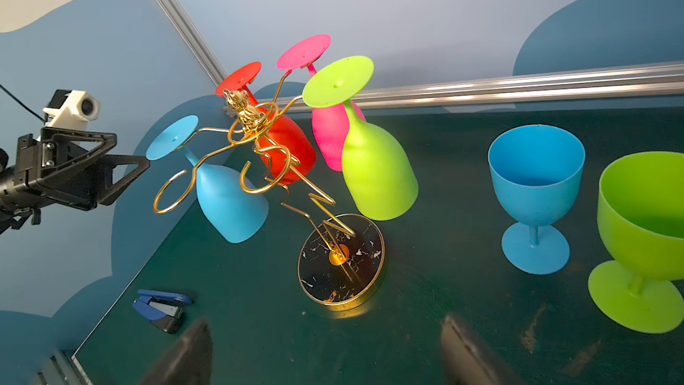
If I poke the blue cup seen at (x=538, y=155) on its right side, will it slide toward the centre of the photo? Yes
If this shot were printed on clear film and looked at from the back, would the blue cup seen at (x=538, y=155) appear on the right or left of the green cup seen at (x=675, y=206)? Right
